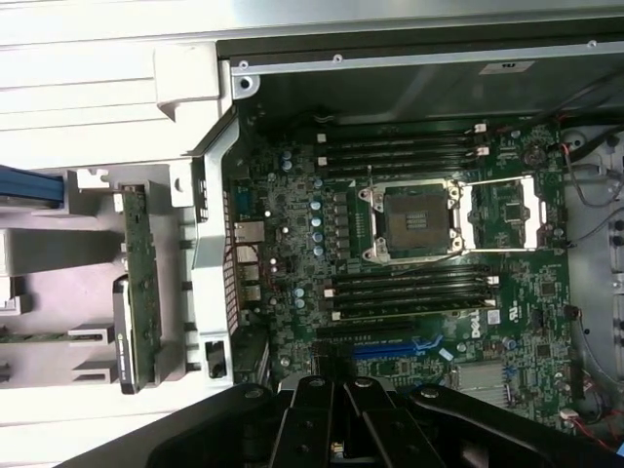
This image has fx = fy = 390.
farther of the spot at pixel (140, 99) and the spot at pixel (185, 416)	The spot at pixel (140, 99).
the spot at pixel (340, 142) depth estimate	344 millimetres.
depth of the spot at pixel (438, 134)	350 millimetres.
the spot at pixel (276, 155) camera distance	349 millimetres.
